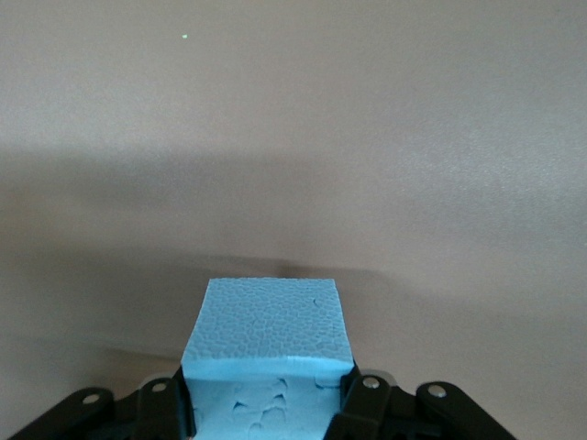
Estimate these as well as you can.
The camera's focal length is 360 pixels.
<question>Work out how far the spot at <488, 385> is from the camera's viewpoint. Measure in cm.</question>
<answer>roughly 21.0 cm</answer>
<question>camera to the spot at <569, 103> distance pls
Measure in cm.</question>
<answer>roughly 18.6 cm</answer>
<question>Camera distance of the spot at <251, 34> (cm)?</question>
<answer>roughly 20.0 cm</answer>
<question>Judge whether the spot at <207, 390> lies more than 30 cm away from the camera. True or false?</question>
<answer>false</answer>
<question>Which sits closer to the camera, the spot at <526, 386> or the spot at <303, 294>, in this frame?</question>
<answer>the spot at <303, 294></answer>
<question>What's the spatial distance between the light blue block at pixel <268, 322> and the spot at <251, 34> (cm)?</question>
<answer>roughly 15.9 cm</answer>
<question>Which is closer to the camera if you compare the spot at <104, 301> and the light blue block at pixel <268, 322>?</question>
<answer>the light blue block at pixel <268, 322></answer>
